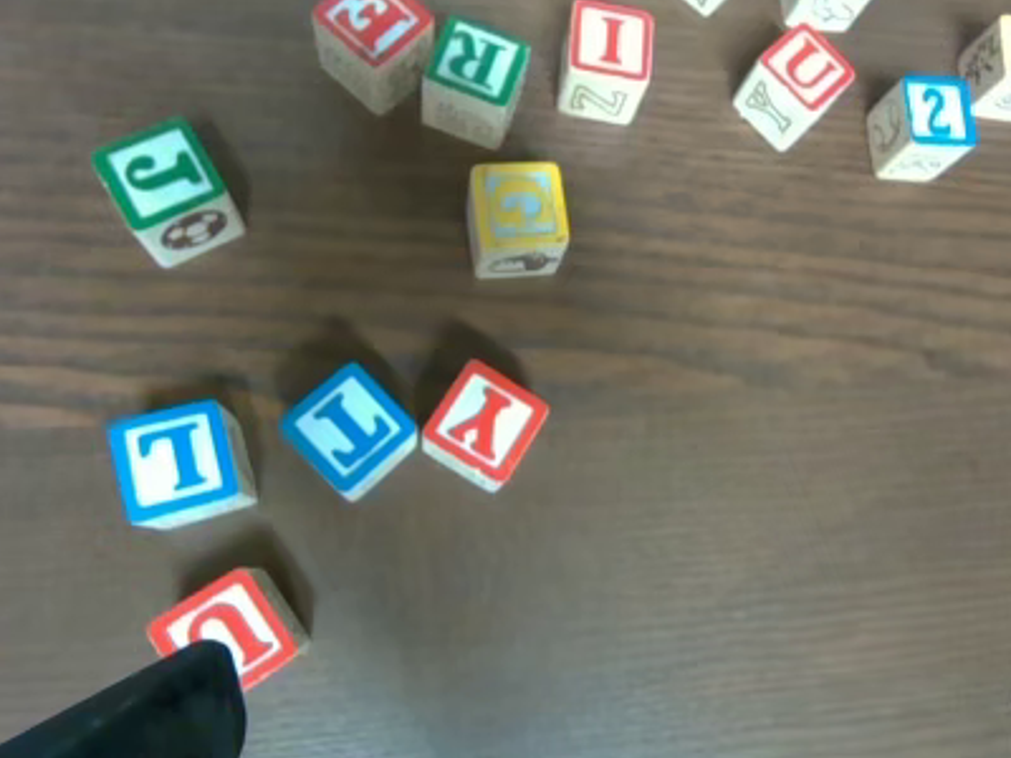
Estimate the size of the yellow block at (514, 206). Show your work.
True size ≈ 3.0 cm
Edge pixels: (474, 209), (565, 204)
Size in the image = √((565 - 474)² + (209 - 204)²) = 91 px
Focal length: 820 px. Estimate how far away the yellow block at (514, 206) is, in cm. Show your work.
Depth = focal length · true size / size in the image = 820 · 3.0 / 91 = 27.0 cm
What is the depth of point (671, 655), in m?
0.287
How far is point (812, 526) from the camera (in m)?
0.309
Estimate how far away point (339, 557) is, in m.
0.269
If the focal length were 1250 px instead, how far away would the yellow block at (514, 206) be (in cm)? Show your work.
Depth = focal length · true size / size in the image = 1250 · 3.0 / 91 = 41.2 cm
